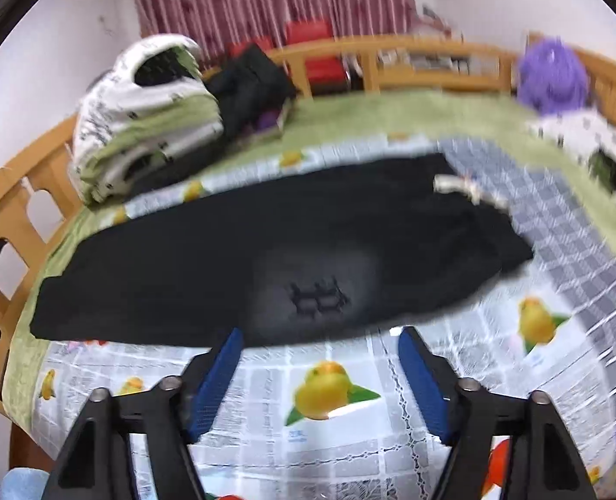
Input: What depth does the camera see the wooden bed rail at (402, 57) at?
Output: Roughly 52.1 in.
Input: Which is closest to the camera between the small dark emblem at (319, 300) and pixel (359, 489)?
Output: Pixel (359, 489), by the look of it.
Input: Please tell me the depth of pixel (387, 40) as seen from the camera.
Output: About 29.5 in.
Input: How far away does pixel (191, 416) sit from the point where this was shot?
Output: It's about 2.4 in away.
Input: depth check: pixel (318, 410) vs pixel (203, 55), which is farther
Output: Pixel (203, 55).
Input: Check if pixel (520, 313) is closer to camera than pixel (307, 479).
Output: No
